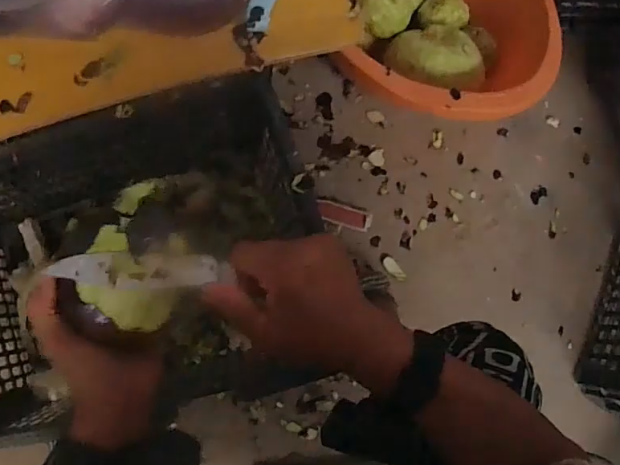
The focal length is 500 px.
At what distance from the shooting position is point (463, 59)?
733 mm

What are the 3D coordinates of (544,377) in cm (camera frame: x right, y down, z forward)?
(46.5, 26.7, 84.7)

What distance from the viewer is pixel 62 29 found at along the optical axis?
1.262 feet

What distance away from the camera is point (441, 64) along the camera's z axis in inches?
28.62

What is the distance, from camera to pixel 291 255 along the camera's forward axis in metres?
0.306

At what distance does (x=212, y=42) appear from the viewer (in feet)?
1.769

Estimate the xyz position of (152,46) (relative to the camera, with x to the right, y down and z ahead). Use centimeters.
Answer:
(-17.4, -21.9, 52.3)

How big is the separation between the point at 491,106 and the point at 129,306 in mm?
603

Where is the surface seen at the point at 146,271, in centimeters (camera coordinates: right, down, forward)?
(-9.4, 2.3, 27.6)

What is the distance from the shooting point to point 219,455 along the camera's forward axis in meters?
0.729

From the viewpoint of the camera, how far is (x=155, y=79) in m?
0.521

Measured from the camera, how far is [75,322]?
267 mm

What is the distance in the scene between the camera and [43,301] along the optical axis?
264mm

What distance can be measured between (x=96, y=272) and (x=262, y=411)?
1.860 feet
